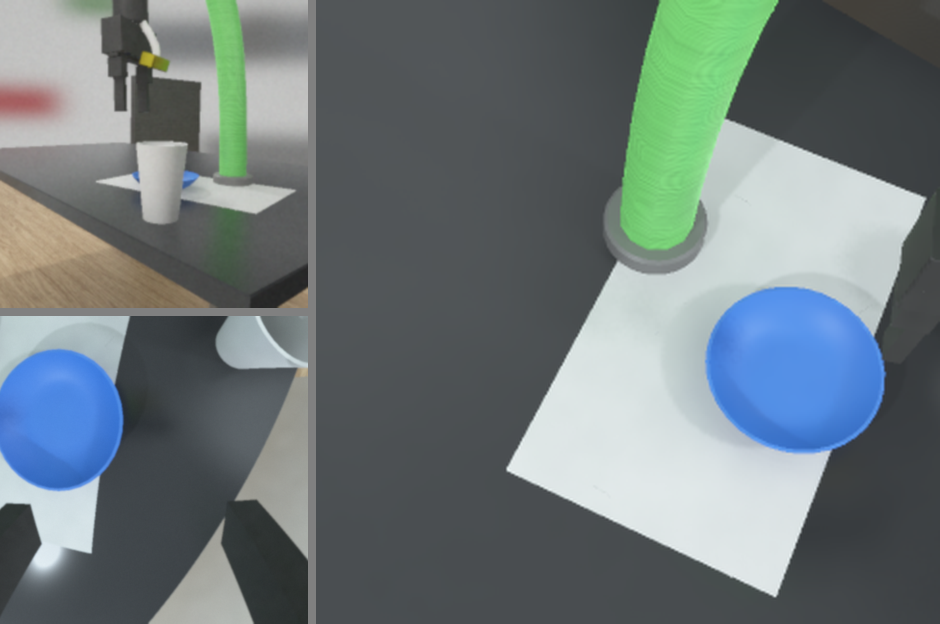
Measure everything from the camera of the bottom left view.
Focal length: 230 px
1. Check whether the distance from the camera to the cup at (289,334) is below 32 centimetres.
yes
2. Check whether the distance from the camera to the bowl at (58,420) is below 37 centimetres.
yes
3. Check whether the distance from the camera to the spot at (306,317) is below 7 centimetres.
no
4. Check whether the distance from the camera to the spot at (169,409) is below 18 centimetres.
no
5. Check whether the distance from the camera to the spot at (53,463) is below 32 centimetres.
yes
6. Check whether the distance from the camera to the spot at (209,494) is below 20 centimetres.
no
